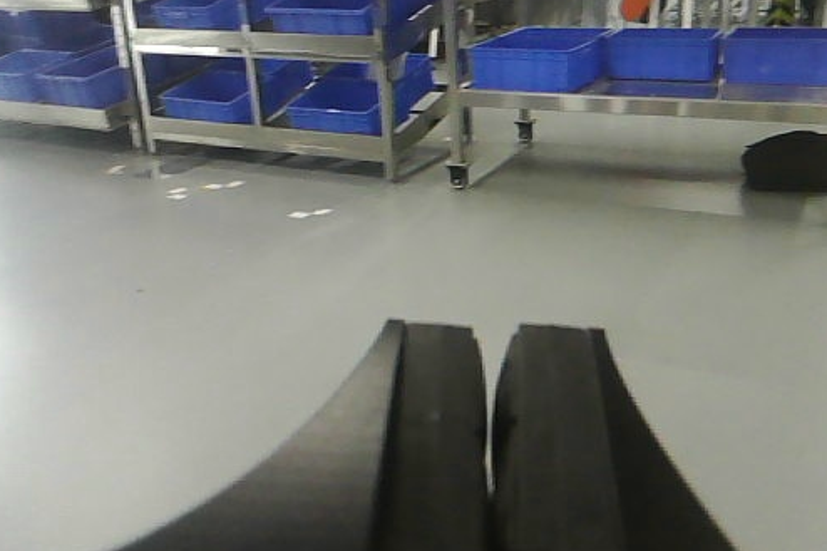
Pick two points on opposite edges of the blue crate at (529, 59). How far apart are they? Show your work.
True size ≈ 49.8 cm
Edges: (472, 59), (605, 59)
Size in the image = 605 − 472 = 133 px
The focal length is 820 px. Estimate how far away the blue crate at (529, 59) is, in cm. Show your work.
Depth = focal length × true size / size in the image = 820 × 49.8 / 133 = 307.0 cm
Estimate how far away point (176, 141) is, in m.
3.513
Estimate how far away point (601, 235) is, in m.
2.556
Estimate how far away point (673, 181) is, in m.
2.998
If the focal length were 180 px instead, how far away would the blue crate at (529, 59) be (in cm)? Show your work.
Depth = focal length × true size / size in the image = 180 × 49.8 / 133 = 67.4 cm
